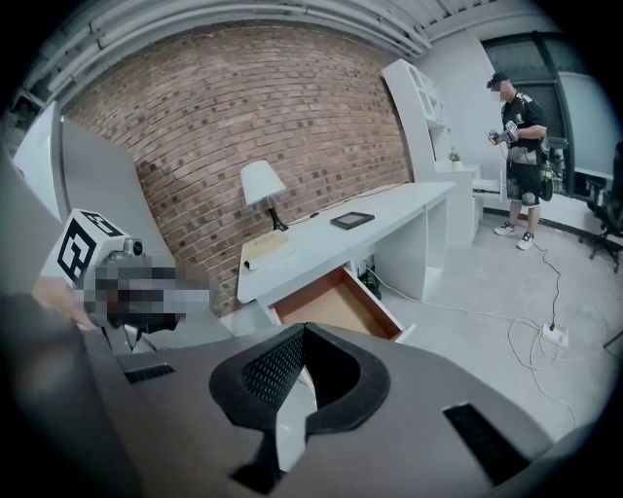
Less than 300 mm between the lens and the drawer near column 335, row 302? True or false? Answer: false
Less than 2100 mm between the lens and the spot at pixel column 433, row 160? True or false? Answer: true
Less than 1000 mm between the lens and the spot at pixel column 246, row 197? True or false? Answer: true
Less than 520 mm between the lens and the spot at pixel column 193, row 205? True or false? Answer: false
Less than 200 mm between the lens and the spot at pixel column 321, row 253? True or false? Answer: false
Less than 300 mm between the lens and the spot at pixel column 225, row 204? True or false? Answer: false
